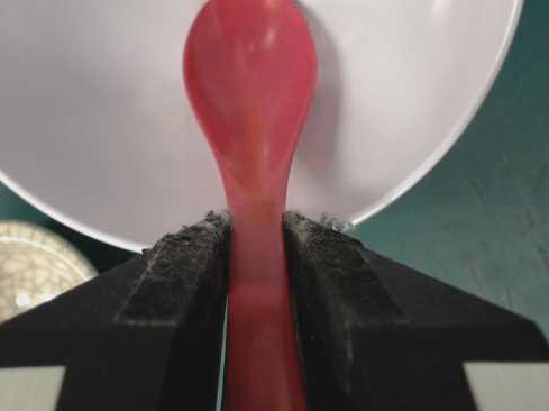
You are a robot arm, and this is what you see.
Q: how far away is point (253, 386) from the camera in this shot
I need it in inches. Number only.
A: 5.4
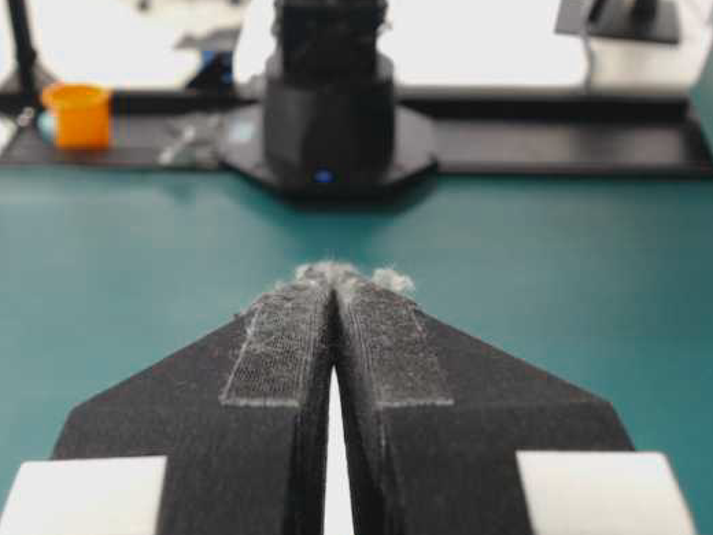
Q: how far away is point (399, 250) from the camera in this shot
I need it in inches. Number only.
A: 29.4
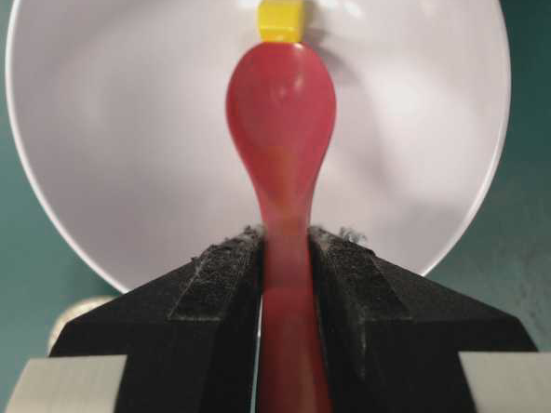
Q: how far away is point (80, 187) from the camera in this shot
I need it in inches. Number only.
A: 8.7
